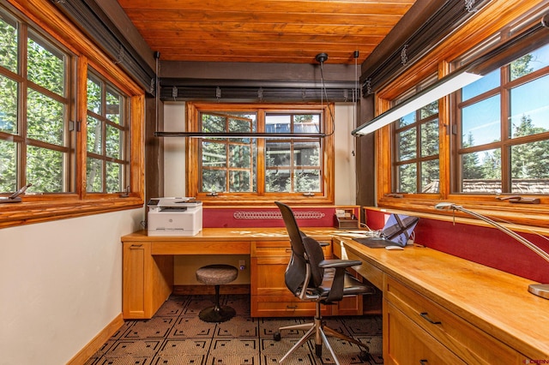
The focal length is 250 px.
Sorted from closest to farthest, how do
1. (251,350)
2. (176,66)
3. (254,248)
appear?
(251,350), (254,248), (176,66)

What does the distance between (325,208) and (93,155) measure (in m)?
2.37

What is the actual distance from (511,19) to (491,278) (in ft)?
4.96

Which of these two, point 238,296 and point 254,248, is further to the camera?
point 238,296

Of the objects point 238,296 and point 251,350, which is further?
point 238,296

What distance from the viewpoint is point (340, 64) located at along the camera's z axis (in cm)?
301

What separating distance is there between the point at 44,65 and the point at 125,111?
1.03 metres

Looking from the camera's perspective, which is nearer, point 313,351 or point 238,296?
point 313,351

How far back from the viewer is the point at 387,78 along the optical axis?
8.34ft

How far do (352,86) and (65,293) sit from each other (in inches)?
130

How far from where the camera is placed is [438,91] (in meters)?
1.41

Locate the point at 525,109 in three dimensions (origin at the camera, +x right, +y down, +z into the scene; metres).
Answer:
(1.47, -0.43, 1.46)

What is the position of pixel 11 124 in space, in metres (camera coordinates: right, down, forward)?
(-1.49, -0.33, 1.41)

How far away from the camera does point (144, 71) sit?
260 centimetres

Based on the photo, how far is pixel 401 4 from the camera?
207cm

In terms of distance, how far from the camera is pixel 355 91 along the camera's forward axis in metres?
3.01

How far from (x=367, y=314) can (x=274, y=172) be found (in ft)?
6.15

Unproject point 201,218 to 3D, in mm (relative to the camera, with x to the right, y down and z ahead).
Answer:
(-811, 394, 2758)

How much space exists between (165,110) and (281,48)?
160 cm

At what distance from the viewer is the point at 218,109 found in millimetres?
3168

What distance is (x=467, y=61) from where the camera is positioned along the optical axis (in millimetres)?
1896

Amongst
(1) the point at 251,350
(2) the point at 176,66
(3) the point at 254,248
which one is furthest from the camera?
(2) the point at 176,66

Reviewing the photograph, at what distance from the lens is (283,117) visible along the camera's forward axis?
326cm
